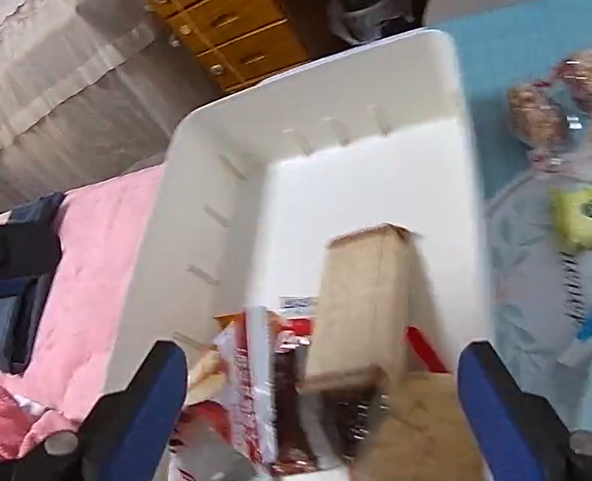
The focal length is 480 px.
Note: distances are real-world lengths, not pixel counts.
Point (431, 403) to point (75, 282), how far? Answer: About 0.730 meters apart.
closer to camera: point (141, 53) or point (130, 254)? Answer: Point (130, 254) is the nearer one.
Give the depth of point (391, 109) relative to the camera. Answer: Point (391, 109) sits about 0.369 meters away.
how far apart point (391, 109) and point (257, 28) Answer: Straight line: 0.979 meters.
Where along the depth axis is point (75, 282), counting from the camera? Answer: It's 0.788 meters away.
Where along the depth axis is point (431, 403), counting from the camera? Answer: It's about 0.228 meters away.
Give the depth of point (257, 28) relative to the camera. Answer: About 1.205 meters.
